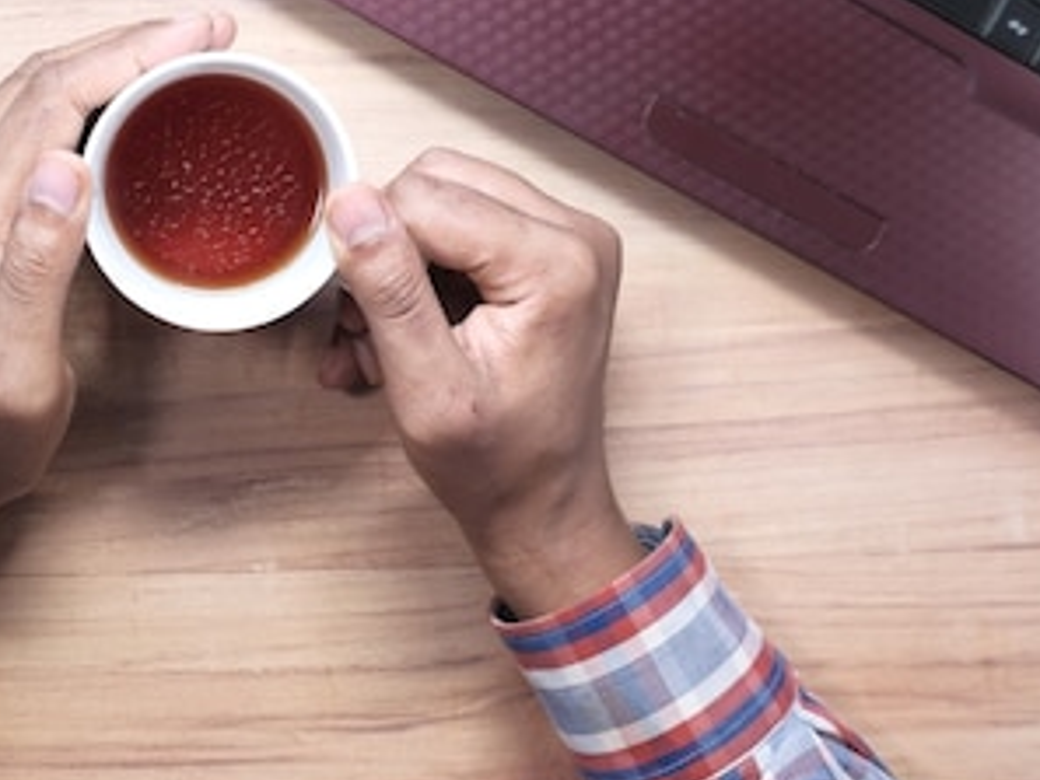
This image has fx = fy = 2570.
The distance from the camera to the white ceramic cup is 795 mm.
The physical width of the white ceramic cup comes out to 84 mm.
